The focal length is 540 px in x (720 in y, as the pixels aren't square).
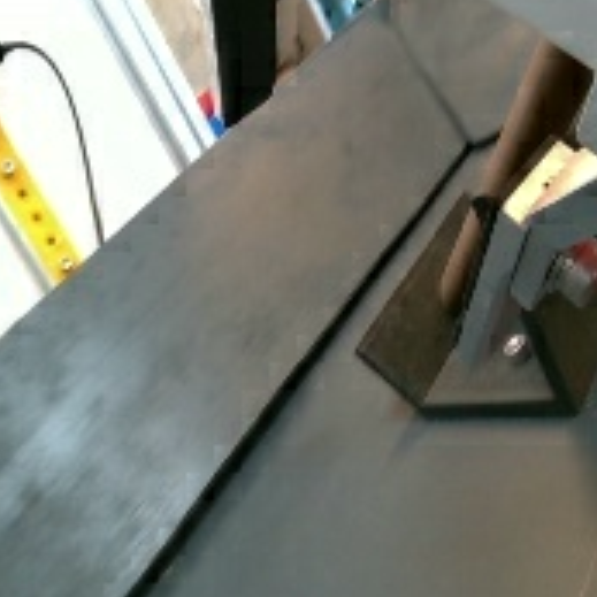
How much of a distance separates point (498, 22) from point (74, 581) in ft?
1.65

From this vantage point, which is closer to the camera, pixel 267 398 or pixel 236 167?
pixel 267 398

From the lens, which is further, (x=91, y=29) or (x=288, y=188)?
(x=91, y=29)

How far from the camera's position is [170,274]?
452 mm

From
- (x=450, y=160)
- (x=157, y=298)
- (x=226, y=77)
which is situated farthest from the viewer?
(x=450, y=160)

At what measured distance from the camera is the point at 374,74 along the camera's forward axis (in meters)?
0.60

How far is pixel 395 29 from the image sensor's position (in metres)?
0.66

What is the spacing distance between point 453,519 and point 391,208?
314 mm

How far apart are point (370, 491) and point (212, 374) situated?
178 millimetres

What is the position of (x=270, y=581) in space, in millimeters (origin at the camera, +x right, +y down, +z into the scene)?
(-13, 101, 254)

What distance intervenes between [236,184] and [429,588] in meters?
0.37

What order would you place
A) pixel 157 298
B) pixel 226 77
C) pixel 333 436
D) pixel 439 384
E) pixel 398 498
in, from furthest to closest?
1. pixel 157 298
2. pixel 333 436
3. pixel 439 384
4. pixel 398 498
5. pixel 226 77

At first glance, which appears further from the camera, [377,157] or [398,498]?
[377,157]

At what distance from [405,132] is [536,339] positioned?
378 mm

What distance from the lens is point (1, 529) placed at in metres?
0.34

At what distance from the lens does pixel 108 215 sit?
0.58 meters

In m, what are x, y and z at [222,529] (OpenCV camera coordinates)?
(-0.045, 0.104, 0.324)

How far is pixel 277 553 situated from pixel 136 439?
0.487ft

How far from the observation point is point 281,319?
426mm

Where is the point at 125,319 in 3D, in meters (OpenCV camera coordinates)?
(-0.135, 0.012, 0.429)

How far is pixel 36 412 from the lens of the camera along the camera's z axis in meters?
0.39

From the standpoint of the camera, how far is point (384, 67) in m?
0.61

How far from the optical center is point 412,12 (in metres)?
0.64
